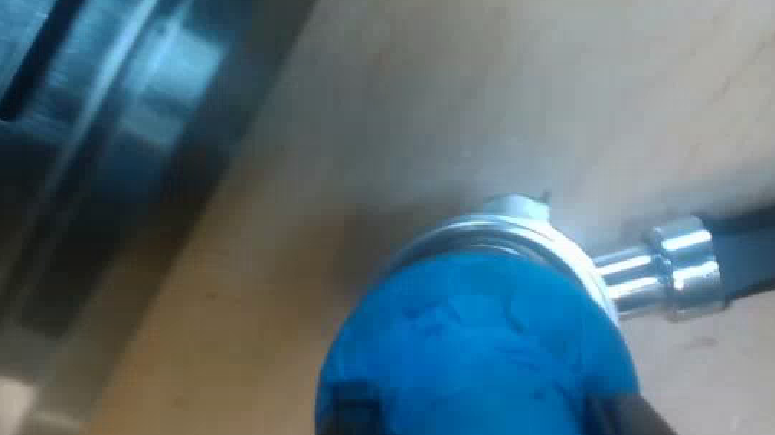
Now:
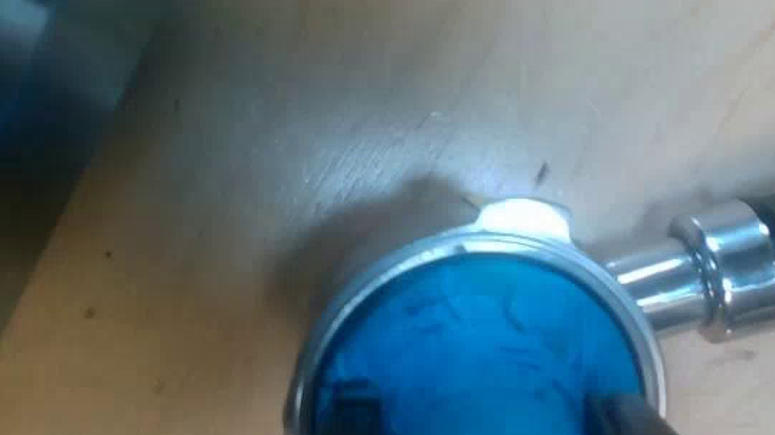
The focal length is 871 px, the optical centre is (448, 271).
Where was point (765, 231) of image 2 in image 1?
[708, 236]
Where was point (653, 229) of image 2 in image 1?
[630, 238]
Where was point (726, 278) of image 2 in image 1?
[678, 270]
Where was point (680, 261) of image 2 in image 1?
[647, 259]
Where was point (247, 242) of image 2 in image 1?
[322, 245]
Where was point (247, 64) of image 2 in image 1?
[326, 115]
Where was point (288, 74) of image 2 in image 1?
[355, 122]
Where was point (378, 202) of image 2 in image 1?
[419, 216]
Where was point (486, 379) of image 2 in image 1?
moved
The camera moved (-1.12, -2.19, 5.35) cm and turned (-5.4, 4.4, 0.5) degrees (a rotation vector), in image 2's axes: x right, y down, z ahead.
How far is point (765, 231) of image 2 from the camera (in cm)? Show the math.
Same point in image 1: (708, 236)
Lens distortion: small
Without the rotation = (708, 236) rotated by (5.4, -4.4, -0.5) degrees = (638, 153)
Parallax in x = 638 - 765 = -127 px
Pixels from centre = 638 - 448 = 190 px
Depth = (focal length * move right - pixels from centre * move ahead) / parallax = (871 * (-1.12) - 190 * 5.35) / (-127) = (-975.52 - 1016.5) / (-127) = -1992.02 / (-127) = 15.7 cm
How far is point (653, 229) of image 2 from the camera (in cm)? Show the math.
Same point in image 1: (630, 238)
Lens distortion: small
Without the rotation = (630, 238) rotated by (5.4, -4.4, -0.5) degrees = (562, 155)
Parallax in x = 562 - 653 = -91 px
Pixels from centre = 562 - 448 = 114 px
Depth = (focal length * move right - pixels from centre * move ahead) / parallax = (871 * (-1.12) - 114 * 5.35) / (-91) = (-975.52 - 609.9) / (-91) = -1585.42 / (-91) = 17.4 cm
